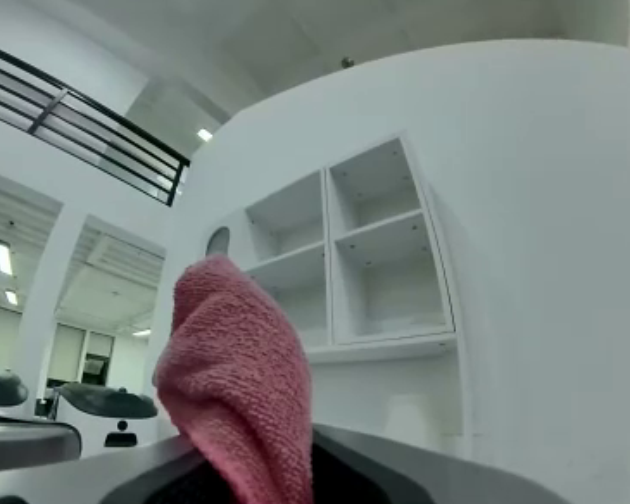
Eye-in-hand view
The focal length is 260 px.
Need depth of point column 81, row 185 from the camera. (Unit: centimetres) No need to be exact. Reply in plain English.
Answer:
Point column 81, row 185 lies at roughly 183 cm from the camera.
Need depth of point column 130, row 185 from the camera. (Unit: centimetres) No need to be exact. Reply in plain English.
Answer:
Point column 130, row 185 lies at roughly 225 cm from the camera.
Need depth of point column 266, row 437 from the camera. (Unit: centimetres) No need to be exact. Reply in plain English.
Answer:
Point column 266, row 437 lies at roughly 6 cm from the camera.
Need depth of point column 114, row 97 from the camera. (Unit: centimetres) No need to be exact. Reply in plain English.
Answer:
Point column 114, row 97 lies at roughly 278 cm from the camera.
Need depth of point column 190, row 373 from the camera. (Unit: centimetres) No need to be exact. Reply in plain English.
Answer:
Point column 190, row 373 lies at roughly 8 cm from the camera.
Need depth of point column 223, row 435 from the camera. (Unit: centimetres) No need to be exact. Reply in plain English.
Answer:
Point column 223, row 435 lies at roughly 6 cm from the camera.
